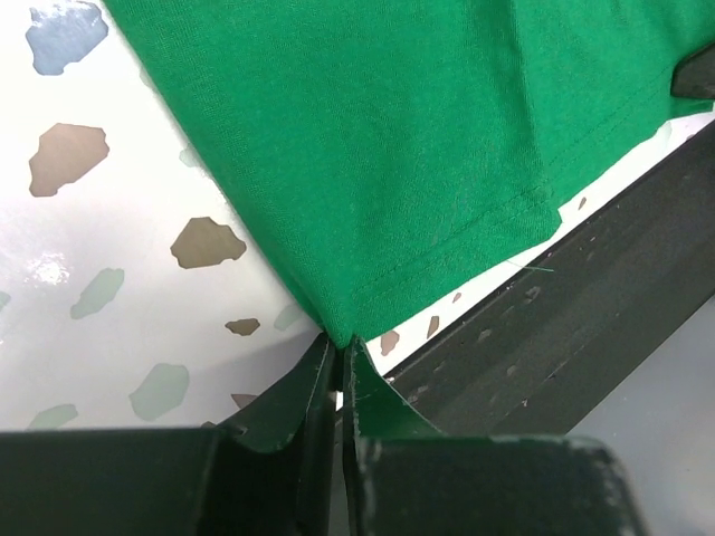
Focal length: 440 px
the spot at (260, 275) distance to camera (centimeters): 13.3
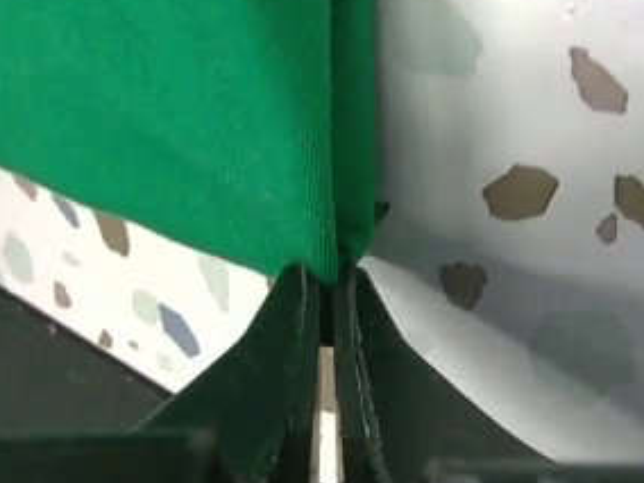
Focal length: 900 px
the spot at (638, 30) distance to camera (centimeters): 10.7
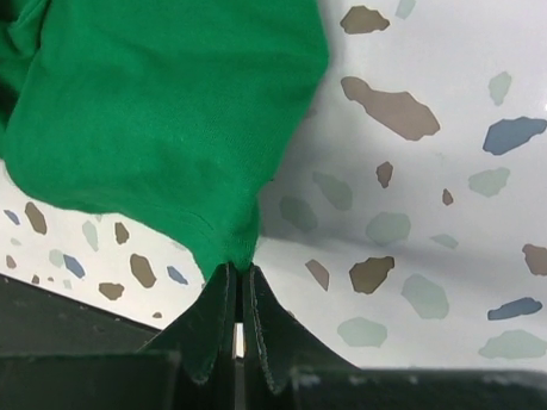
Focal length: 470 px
the spot at (45, 155) distance to camera (centimeters): 16.1
